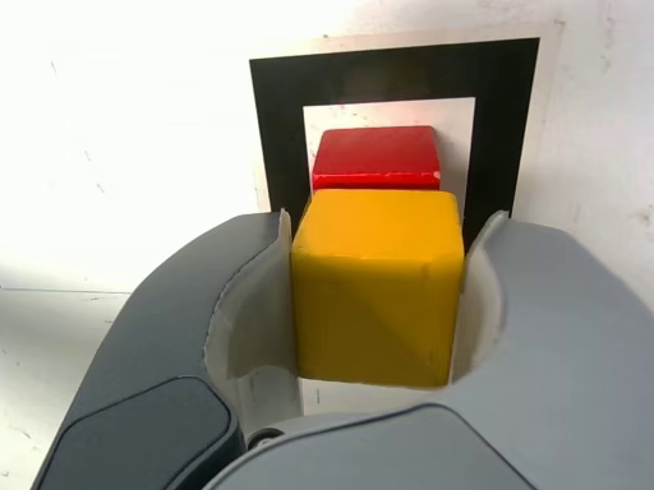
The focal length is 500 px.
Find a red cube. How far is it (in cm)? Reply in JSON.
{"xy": [374, 157], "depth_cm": 16.4}
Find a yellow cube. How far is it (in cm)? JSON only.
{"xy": [378, 255], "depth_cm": 11.3}
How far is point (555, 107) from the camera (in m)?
0.171
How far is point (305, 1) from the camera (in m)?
0.165
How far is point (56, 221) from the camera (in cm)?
23.9
